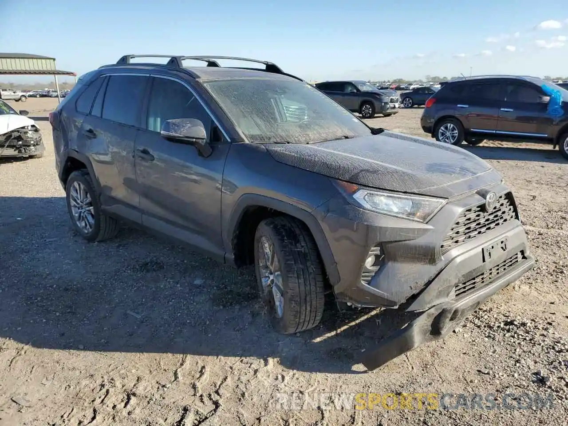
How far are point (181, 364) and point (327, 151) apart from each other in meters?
1.72

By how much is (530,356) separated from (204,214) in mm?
2454

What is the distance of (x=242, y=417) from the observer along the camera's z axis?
249 centimetres

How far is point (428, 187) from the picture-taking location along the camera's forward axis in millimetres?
2744

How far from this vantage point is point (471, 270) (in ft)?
9.10

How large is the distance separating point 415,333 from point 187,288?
2144 mm

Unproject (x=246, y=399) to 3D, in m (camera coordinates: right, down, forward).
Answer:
(-0.22, 1.08, 2.64)

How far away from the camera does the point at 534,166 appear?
9.20 meters

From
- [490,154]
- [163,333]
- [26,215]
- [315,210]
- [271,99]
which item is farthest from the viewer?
[490,154]

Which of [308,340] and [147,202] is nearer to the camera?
[308,340]

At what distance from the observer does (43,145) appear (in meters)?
10.9

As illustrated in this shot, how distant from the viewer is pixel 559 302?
3.55 m

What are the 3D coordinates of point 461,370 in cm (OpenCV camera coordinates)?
(110, 97, 281)

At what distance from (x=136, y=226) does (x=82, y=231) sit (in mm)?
1199

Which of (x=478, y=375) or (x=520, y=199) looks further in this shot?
(x=520, y=199)

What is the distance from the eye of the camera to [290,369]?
2900mm

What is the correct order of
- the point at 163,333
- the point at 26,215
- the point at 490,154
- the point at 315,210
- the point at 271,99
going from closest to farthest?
the point at 315,210, the point at 163,333, the point at 271,99, the point at 26,215, the point at 490,154

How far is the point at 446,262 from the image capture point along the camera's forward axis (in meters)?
2.67

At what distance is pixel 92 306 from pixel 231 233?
1.40 m

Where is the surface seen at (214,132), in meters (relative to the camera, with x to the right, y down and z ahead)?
(-0.54, -0.62, 3.52)

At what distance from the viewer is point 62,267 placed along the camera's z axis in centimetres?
450

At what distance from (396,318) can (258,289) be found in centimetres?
110

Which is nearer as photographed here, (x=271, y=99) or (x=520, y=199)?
(x=271, y=99)
